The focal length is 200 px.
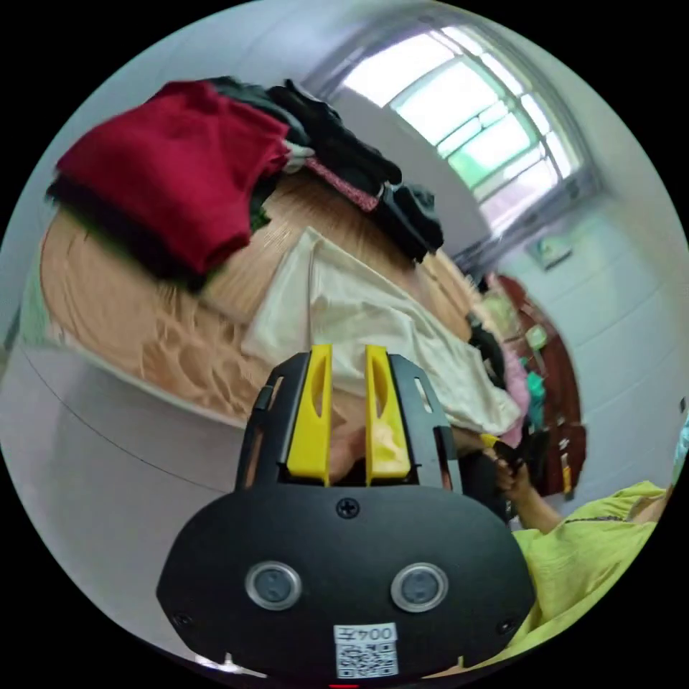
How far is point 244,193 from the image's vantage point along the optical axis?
0.163 metres

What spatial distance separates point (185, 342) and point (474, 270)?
309.6cm

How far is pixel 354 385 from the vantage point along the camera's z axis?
0.296 metres

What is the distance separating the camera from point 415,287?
2.251 ft

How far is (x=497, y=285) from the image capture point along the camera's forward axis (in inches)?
72.97

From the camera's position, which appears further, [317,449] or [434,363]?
[434,363]

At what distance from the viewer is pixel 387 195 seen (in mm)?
597

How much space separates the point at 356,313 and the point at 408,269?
0.514m

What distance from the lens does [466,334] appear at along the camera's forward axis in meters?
0.965

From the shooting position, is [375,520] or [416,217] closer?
[375,520]

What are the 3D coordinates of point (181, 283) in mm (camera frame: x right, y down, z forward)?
(-202, -83, 189)

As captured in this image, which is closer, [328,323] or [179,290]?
[179,290]

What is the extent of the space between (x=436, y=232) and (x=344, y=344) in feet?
2.204

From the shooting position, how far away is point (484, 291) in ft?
6.632

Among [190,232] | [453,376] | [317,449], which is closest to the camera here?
[317,449]

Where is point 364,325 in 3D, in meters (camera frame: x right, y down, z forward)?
(0.026, -0.044, 0.329)

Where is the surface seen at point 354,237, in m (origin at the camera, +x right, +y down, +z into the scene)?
(0.020, -0.329, 0.533)

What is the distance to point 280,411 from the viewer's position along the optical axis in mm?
79

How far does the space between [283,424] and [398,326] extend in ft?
1.033

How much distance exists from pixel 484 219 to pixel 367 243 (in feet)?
8.118

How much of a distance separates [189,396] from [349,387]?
244 millimetres

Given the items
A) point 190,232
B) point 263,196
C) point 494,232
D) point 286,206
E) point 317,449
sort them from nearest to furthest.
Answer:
point 317,449 < point 190,232 < point 263,196 < point 286,206 < point 494,232

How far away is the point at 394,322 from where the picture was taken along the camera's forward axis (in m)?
0.356
